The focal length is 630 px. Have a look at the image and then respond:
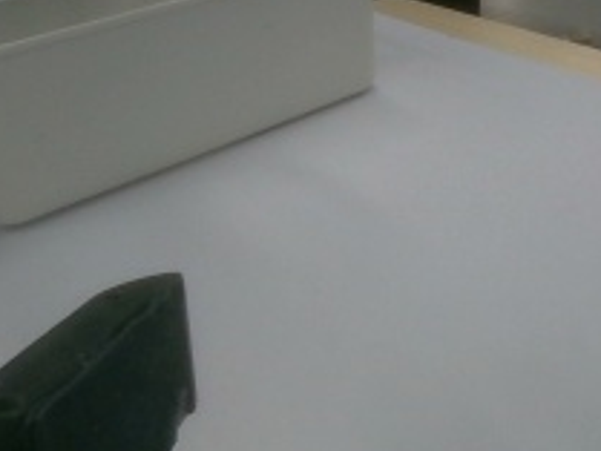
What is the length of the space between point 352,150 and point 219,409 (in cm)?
19.8

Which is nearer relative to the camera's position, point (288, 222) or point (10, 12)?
point (288, 222)

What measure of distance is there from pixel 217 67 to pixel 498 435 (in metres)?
0.266

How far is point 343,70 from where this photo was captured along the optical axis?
1.409 feet

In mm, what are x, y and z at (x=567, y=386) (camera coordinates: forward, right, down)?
(219, 100, 60)

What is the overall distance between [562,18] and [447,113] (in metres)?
2.411

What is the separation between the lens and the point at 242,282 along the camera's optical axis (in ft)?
0.989

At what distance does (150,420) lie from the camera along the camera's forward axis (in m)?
0.083

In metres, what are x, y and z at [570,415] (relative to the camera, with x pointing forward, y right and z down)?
(0.209, 0.097, 0.068)

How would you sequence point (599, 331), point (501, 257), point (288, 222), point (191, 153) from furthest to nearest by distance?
point (191, 153) > point (288, 222) > point (501, 257) > point (599, 331)

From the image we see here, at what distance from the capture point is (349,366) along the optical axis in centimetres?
24.7

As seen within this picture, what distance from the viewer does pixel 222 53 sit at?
0.379 meters

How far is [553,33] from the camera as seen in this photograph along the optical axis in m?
2.368

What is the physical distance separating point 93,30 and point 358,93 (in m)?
0.183

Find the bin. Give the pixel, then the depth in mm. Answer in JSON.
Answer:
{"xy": [127, 73], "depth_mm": 358}

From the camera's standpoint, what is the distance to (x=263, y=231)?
1.095 ft

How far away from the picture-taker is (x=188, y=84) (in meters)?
0.378

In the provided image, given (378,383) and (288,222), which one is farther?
(288,222)
